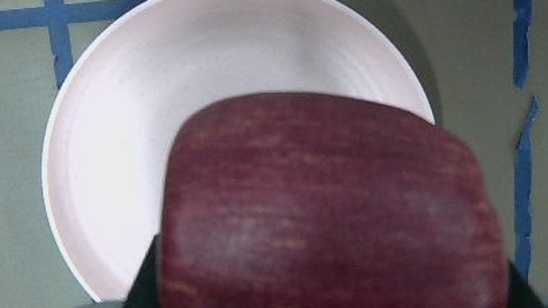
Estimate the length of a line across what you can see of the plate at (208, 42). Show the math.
Physical size: about 18.0 cm
Edges: (45, 201), (362, 19)
Size in the image = sqrt((362 - 45)^2 + (201 - 19)^2) = 366 px
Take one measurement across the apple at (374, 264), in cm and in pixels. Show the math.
Physical size: about 6.7 cm
Edges: (159, 264), (506, 264)
Size in the image = 506 - 159 = 347 px
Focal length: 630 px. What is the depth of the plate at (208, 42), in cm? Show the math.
Depth = focal length * physical size / size in the image = 630 * 18.0 / 366 = 31.0 cm
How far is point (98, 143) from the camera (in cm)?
32.7
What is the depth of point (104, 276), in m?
0.332
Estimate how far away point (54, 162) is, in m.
0.313
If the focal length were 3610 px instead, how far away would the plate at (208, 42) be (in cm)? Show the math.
Depth = focal length * physical size / size in the image = 3610 * 18.0 / 366 = 177.5 cm
